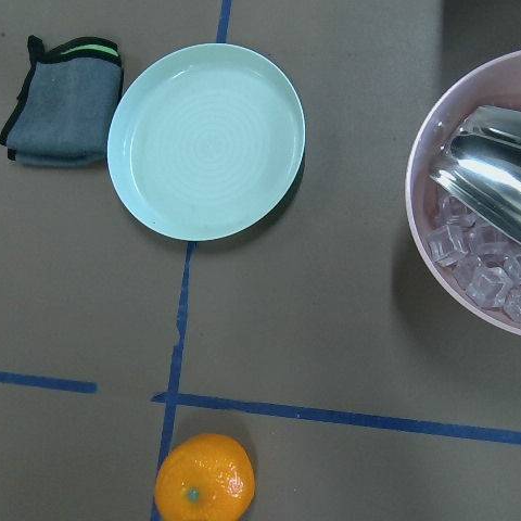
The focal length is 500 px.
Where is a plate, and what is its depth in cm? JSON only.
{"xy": [207, 132], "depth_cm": 47.2}
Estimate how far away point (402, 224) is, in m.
0.435
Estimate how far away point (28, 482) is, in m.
0.445
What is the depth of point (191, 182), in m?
0.466
